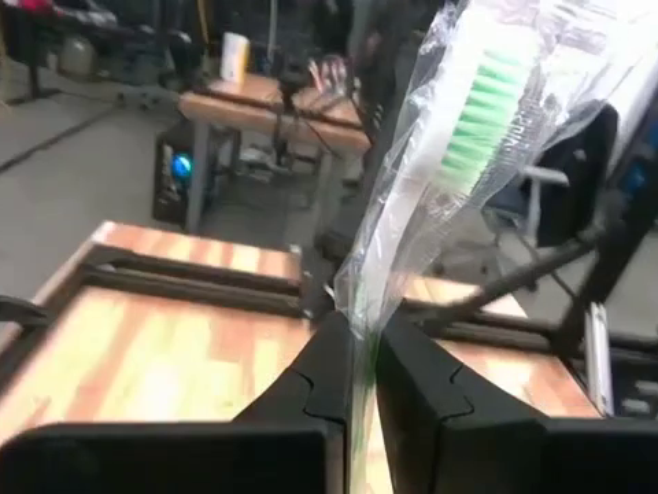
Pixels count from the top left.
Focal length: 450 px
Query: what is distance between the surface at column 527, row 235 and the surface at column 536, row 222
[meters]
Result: 0.090
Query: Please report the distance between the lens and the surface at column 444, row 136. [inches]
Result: 3.7
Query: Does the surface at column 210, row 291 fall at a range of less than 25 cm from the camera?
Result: No.
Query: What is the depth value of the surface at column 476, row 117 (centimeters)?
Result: 9.3
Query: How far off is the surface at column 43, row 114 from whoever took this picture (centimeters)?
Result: 346.8
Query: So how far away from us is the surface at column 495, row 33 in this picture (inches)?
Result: 3.6
